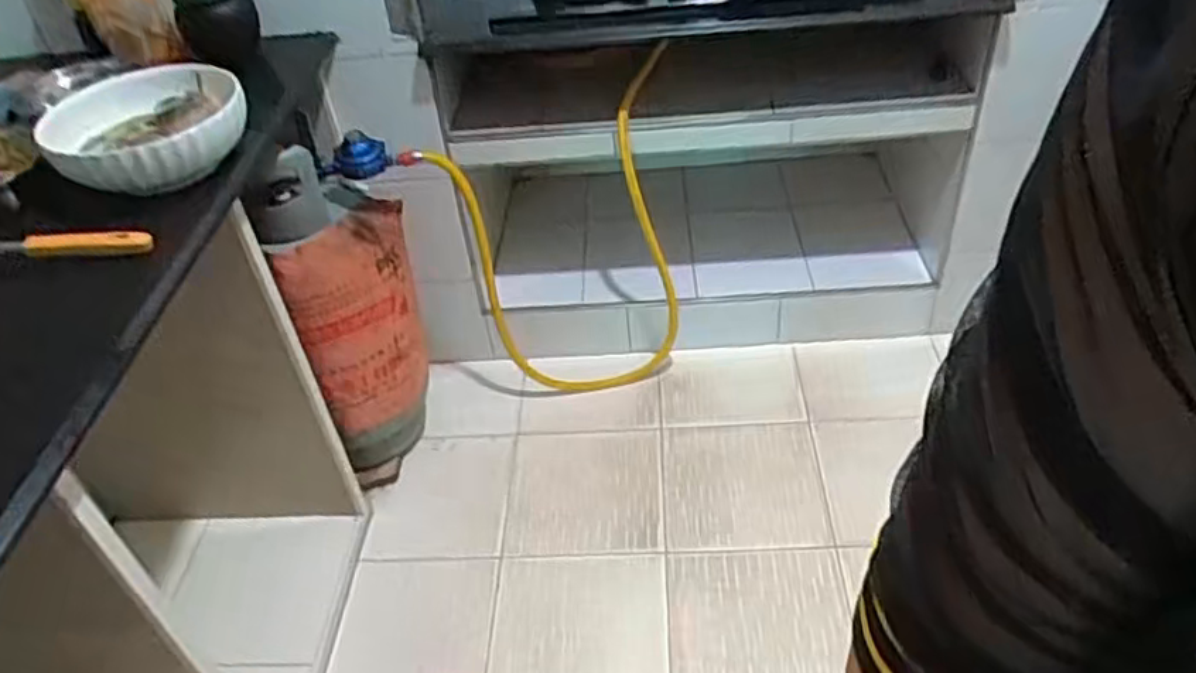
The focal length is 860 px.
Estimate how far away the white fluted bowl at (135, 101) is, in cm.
111.5
